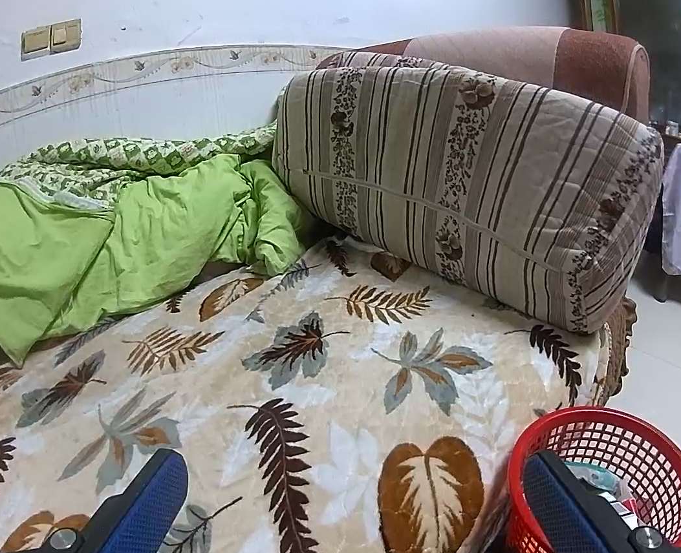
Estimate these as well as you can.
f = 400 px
- Kindly provide the distance between pixel (228, 275) and pixel (228, 420).
Options: 894 mm | 490 mm | 2977 mm | 1632 mm
- 490 mm
- Nearer to camera: pixel (228, 275), or pixel (676, 244)?
Options: pixel (676, 244) | pixel (228, 275)
- pixel (228, 275)
- Can you see whether pixel (306, 522) or pixel (160, 427) is farther from the camera?
Options: pixel (306, 522) | pixel (160, 427)
- pixel (160, 427)
- is pixel (427, 198) more distant from the lens than pixel (228, 420)
Options: Yes | No
- Yes
